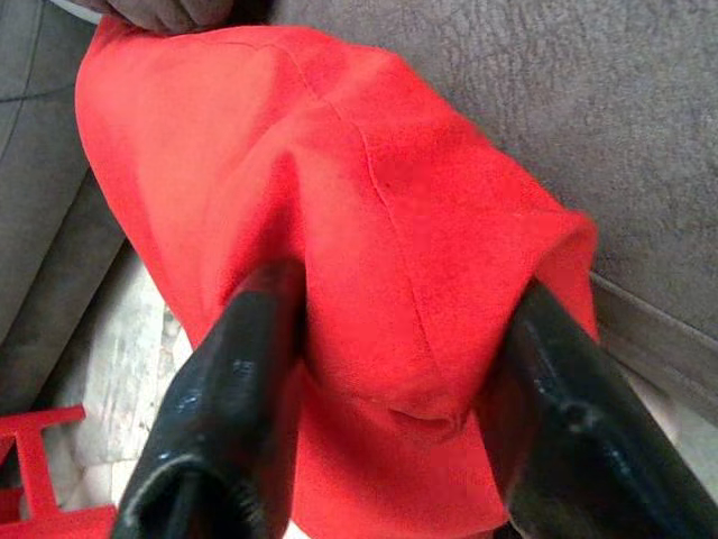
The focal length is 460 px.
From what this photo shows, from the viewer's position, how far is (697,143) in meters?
0.114

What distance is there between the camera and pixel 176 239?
0.140 meters

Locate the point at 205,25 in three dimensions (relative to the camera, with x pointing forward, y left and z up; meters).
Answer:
(0.226, 0.076, 0.118)

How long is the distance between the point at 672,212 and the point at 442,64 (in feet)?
0.283

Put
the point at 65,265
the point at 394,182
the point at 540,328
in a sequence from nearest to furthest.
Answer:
1. the point at 540,328
2. the point at 394,182
3. the point at 65,265

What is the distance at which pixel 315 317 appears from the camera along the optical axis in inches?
3.02

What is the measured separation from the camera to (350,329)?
0.073 meters

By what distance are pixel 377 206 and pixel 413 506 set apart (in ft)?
0.237

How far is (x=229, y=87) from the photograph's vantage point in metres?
0.143

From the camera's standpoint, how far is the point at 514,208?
0.290 ft

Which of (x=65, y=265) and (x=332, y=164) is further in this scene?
(x=65, y=265)

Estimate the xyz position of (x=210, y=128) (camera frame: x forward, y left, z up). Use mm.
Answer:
(140, 46, 41)

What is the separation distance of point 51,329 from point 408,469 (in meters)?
1.035

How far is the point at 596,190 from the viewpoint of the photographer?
12.8 centimetres

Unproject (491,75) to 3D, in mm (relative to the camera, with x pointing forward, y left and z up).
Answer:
(145, -43, 60)

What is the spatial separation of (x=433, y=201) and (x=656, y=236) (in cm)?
7.9

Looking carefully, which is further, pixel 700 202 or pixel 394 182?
pixel 700 202

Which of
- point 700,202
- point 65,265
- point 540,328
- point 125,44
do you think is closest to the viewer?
point 540,328

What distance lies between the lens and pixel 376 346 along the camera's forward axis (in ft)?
0.230

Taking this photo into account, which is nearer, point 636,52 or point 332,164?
point 332,164

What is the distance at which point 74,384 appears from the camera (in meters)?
1.033

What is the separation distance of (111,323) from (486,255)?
1098 mm

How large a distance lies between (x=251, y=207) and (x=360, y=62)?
67 mm
